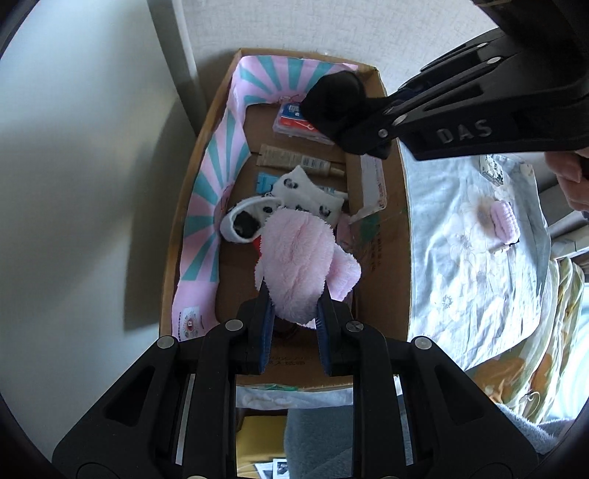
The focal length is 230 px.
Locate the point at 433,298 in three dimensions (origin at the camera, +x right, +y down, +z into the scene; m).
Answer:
(0.205, 0.092, 0.278)

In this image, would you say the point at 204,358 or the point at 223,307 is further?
the point at 223,307

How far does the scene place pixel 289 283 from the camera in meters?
0.108

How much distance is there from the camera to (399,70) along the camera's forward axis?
217mm

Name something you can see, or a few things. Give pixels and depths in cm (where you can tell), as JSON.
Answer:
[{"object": "white spotted sock", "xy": [302, 192], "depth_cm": 26.7}, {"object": "fluffy pink sock", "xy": [298, 268], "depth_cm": 11.0}, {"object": "black sock", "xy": [333, 99]}, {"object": "floral sheet", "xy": [471, 265], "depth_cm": 29.8}, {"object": "open cardboard box", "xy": [396, 235], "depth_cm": 18.8}, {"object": "beige tube", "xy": [298, 162], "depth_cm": 29.8}]

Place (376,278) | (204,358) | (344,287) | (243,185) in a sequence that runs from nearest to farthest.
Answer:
(204,358) < (344,287) < (376,278) < (243,185)

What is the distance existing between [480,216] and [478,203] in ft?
0.089

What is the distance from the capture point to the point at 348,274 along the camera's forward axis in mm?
133

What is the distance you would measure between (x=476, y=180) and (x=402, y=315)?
0.385 m

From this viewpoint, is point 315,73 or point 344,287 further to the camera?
point 315,73

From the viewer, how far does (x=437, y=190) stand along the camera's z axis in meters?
0.327

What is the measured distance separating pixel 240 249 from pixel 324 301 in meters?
0.187

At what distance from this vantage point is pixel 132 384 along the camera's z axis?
0.151 ft

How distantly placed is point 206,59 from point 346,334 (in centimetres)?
33.7

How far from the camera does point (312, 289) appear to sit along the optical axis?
0.346ft

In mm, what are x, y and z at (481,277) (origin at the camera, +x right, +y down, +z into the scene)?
(334, 74, 294)

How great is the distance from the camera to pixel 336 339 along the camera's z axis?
74 mm

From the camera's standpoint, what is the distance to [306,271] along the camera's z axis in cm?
10.9
